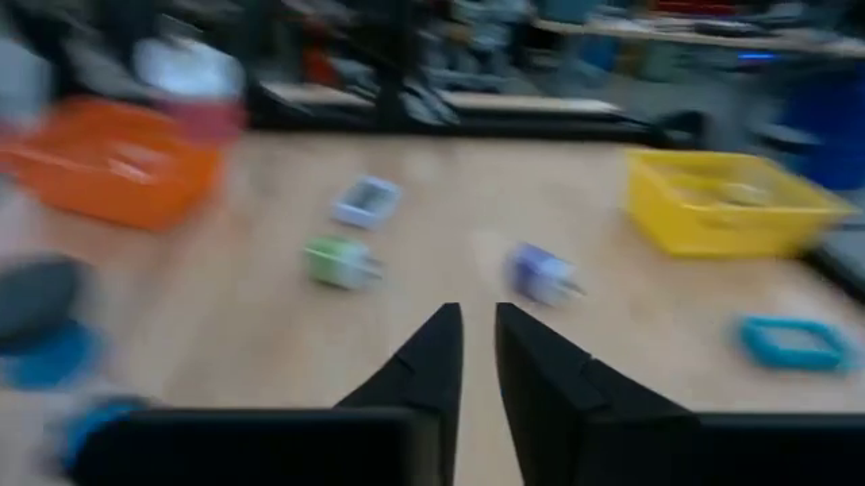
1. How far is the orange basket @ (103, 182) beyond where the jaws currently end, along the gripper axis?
Roughly 9.1 in
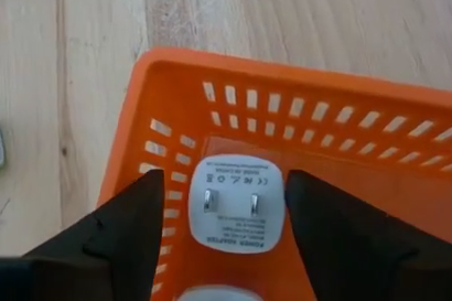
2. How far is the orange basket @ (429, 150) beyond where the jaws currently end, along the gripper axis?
Roughly 0.2 in
